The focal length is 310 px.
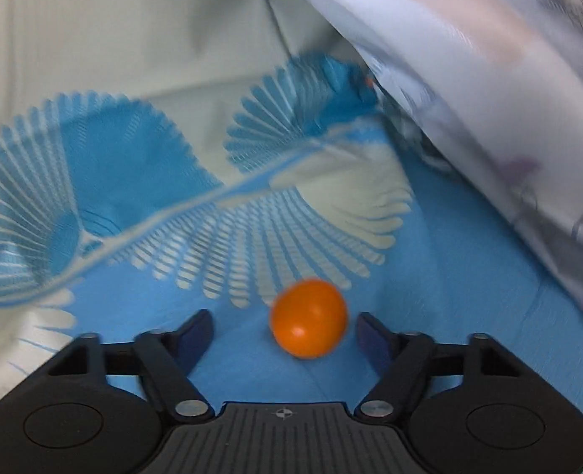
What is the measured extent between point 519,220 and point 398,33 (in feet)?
0.543

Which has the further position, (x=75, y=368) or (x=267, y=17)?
(x=267, y=17)

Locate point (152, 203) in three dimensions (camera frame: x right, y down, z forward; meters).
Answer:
(-0.121, -0.030, 0.257)

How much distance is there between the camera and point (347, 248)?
0.665 ft

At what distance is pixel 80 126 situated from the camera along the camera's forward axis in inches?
8.02

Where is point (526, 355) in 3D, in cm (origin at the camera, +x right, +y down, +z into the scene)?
(13.3, 6.6, 13.3)

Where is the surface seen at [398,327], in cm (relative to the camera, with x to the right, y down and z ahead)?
(5.4, 4.5, 14.7)

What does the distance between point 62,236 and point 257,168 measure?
19.5 cm

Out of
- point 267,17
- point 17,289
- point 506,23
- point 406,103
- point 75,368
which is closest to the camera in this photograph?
point 75,368

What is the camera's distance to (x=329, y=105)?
34.3 cm

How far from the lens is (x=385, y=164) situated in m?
0.278

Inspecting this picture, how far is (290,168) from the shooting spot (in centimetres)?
30.0

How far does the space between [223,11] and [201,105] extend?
103 mm

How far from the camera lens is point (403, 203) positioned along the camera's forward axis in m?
0.224

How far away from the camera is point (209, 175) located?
0.293 meters

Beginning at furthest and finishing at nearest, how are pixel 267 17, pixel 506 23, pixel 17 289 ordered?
pixel 267 17 → pixel 17 289 → pixel 506 23

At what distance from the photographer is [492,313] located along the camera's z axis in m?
0.156

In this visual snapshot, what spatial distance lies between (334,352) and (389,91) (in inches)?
11.90

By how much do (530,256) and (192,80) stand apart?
0.322 meters

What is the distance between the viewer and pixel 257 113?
0.984 ft

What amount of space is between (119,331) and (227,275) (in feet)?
0.237

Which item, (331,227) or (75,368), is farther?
(331,227)

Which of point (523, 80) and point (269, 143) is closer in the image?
point (523, 80)
